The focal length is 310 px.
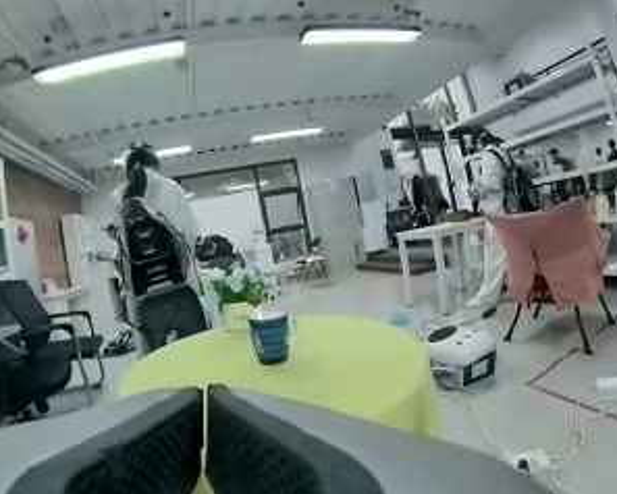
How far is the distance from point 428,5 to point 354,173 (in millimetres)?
2981

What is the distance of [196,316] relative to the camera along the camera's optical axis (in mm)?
1422

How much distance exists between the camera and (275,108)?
4698mm

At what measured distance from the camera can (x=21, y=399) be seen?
1070mm

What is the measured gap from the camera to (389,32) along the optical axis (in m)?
2.680

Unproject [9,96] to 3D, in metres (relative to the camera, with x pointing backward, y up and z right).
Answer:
(-2.026, 1.587, -2.928)

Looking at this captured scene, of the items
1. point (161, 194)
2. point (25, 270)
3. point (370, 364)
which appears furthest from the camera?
point (25, 270)

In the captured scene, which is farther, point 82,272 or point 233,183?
point 233,183

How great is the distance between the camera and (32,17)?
141.9cm

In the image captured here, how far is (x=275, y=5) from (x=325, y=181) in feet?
10.596

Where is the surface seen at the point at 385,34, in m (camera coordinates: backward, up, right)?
(-2.705, 1.944, 0.826)

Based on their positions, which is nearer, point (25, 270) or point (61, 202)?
point (25, 270)

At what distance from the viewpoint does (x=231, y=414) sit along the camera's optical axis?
0.295 feet

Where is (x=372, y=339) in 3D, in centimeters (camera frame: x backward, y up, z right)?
(-70.7, -20.0, 14.5)

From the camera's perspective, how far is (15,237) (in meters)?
1.897

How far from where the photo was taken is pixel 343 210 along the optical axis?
214.58 inches

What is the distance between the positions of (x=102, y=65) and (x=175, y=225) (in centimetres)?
169.4

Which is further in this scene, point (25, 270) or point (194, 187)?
point (194, 187)

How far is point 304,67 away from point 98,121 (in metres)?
2.810

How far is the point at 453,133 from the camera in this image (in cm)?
401.5

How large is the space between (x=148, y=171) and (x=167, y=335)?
862 millimetres

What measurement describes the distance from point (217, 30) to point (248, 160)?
271.3cm

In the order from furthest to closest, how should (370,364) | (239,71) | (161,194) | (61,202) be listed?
(61,202) > (239,71) > (161,194) > (370,364)
